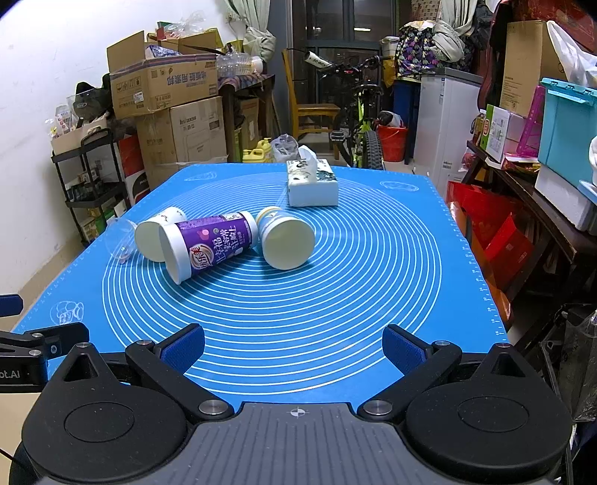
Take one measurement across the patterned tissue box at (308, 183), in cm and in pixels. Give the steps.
Actual size ≈ 8.7 cm
Endpoints: (287, 184), (337, 182)
Size in pixels = √((337 - 287)² + (184 - 182)²) = 50 px
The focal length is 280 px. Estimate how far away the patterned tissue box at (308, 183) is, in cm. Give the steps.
Distance = focal length × actual size / size in pixels = 280 × 8.7 / 50 = 48.7 cm
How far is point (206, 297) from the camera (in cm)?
32.4
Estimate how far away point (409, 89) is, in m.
1.72
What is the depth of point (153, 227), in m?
0.35
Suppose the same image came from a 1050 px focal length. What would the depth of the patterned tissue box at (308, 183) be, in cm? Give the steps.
Distance = focal length × actual size / size in pixels = 1050 × 8.7 / 50 = 182.7 cm
